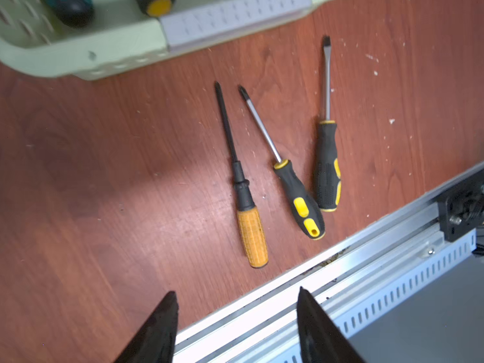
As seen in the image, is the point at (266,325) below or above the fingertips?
below
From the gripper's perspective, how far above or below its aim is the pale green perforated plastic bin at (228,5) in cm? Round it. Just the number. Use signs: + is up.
+11
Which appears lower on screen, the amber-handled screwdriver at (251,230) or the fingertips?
the fingertips
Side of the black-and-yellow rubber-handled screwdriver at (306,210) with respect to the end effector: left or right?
right
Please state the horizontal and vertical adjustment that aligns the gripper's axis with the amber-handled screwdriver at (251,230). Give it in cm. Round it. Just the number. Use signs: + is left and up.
[-1, -5]
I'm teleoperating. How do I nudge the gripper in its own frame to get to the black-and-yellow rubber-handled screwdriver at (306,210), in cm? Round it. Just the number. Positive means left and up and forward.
[-6, -4, +11]
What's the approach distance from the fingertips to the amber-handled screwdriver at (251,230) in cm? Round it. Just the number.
9
